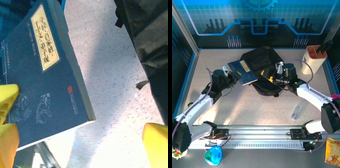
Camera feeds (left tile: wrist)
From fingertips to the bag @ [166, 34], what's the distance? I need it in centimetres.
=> 17.8
